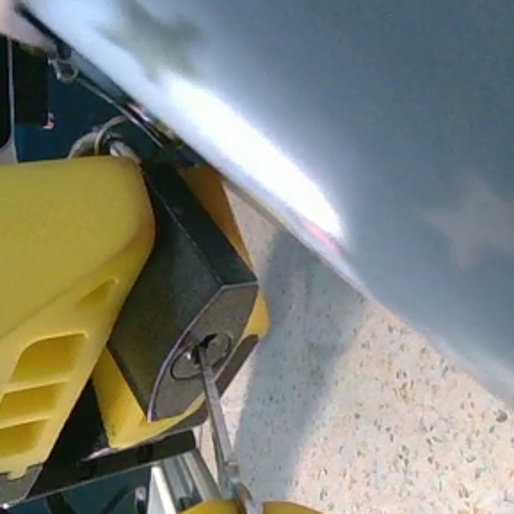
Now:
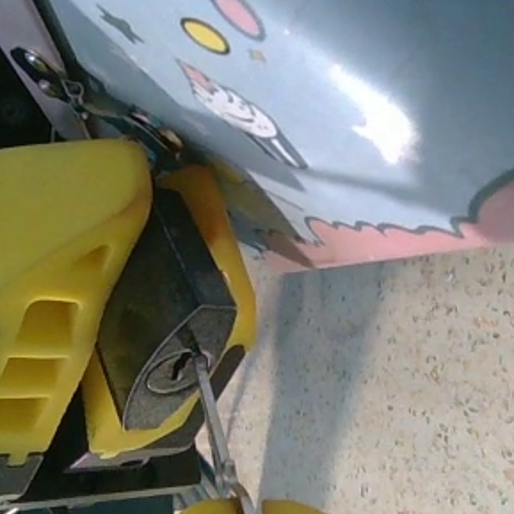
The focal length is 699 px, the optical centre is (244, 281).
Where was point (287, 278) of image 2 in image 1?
[275, 258]
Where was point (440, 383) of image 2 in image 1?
[407, 402]
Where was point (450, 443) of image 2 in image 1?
[410, 468]
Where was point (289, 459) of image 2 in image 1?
[258, 443]
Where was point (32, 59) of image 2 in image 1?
moved
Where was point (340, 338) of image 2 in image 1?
[317, 332]
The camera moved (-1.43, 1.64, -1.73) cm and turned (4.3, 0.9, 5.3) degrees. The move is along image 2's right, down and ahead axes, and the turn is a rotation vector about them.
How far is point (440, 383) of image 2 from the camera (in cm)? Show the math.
In image 1: (407, 402)
Lens distortion: small
Without the rotation = (407, 402) rotated by (-4.3, -0.9, -5.3) degrees = (411, 441)
Disparity in y = 441 - 383 = 58 px
Pixels from centre = 441 - 281 = 160 px
Depth = (focal length × move down - pixels from centre × move ahead) / disparity = (699 × 1.64 - 160 × (-1.73)) / 58 = (1146.36 - (-276.8)) / 58 = 1423.16 / 58 = 24.5 cm
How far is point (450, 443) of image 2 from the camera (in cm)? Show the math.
In image 1: (410, 468)
Lens distortion: small
Without the rotation = (410, 468) rotated by (-4.3, -0.9, -5.3) degrees = (421, 508)
Disparity in y = 508 - 443 = 65 px
Pixels from centre = 508 - 281 = 227 px
Depth = (focal length × move down - pixels from centre × move ahead) / disparity = (699 × 1.64 - 227 × (-1.73)) / 65 = (1146.36 - (-392.71)) / 65 = 1539.07 / 65 = 23.7 cm
